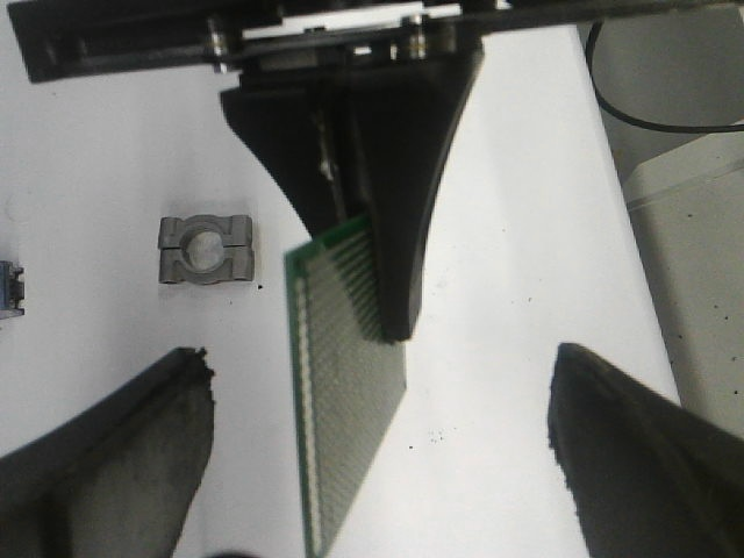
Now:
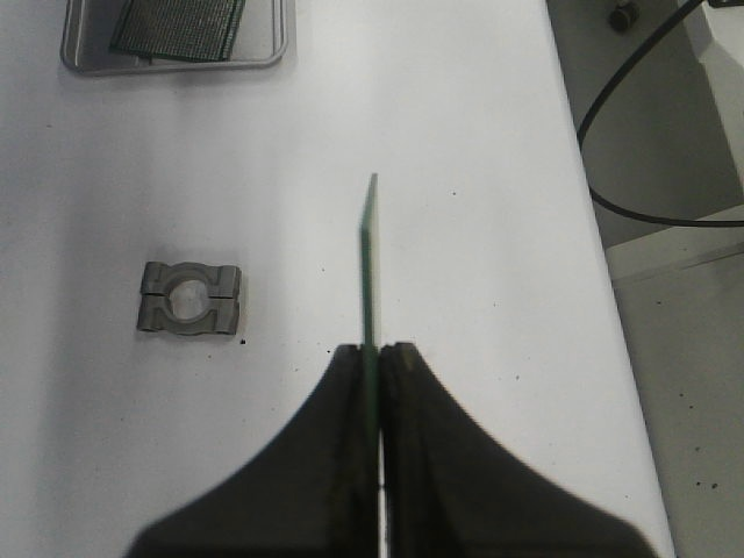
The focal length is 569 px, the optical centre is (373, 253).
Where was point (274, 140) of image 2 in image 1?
hidden
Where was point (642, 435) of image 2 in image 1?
[658, 345]
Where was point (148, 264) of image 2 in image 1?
[162, 220]
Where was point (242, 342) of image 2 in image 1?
[259, 287]
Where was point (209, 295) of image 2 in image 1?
[224, 245]
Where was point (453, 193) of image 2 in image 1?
hidden
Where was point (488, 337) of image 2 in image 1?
[499, 262]
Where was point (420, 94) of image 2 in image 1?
hidden
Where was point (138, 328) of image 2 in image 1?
[161, 281]
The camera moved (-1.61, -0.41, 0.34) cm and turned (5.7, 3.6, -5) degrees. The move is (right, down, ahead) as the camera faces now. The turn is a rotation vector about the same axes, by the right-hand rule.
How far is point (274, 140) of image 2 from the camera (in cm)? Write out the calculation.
Same point in image 1: hidden, so can't triangulate
Depth ≈ 36.0 cm
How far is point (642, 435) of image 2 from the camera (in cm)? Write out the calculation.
Same point in image 1: (658, 345)
Lens distortion: small
Corrected for the turn = (658, 345) rotated by (-5.7, -3.6, 5) degrees = (609, 424)
Parallax in x = 609 - 642 = -33 px
Pixels from centre = 609 - 373 = 236 px
Depth = (focal length · move right - pixels from centre · move ahead) / parallax = (569 · (-1.61) - 236 · 0.34) / (-33) = (-916.09 - 80.24) / (-33) = -996.33 / (-33) = 30.2 cm
